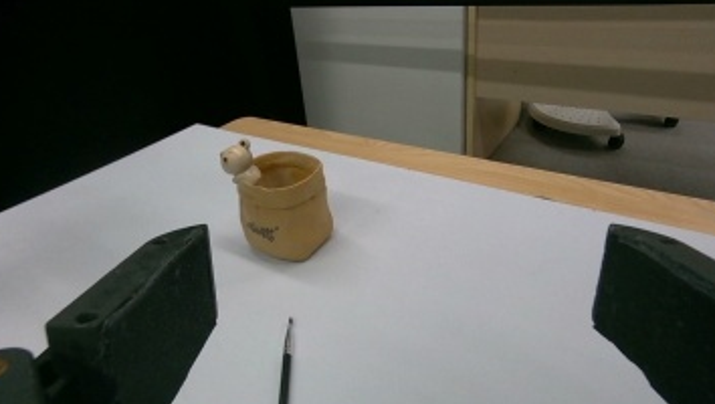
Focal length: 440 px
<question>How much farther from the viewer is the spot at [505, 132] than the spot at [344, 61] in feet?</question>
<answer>by 1.0 feet</answer>
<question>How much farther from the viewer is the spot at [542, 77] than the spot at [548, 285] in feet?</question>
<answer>by 3.6 feet</answer>
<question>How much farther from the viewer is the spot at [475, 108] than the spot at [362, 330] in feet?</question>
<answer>by 4.2 feet</answer>
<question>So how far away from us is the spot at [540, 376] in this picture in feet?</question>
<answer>Around 0.9 feet.</answer>
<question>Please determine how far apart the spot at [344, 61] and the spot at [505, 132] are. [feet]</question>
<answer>Around 2.7 feet.</answer>
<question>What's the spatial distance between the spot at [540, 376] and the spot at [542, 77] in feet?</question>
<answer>My estimate is 4.4 feet.</answer>
